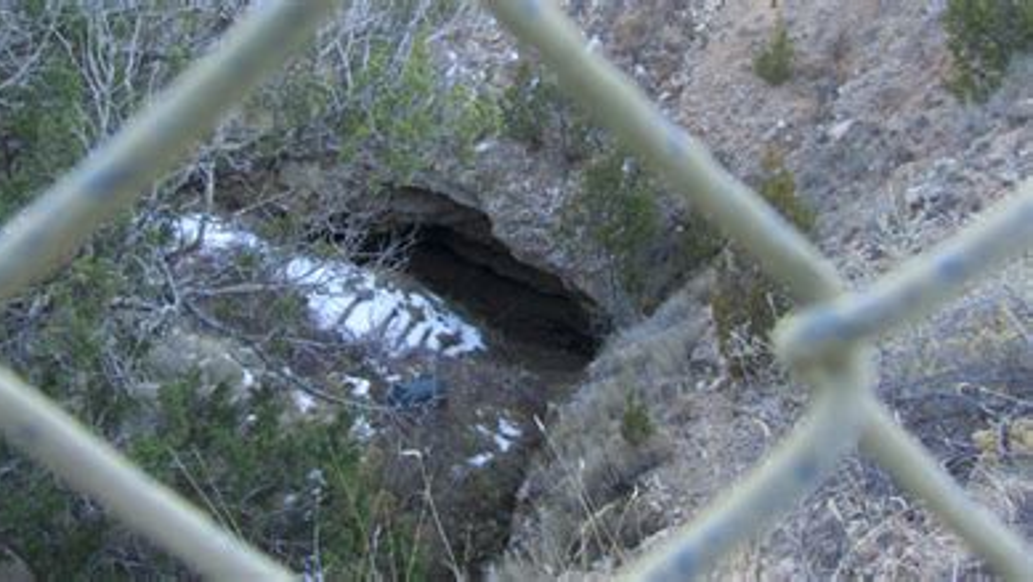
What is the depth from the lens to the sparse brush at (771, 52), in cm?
996.1
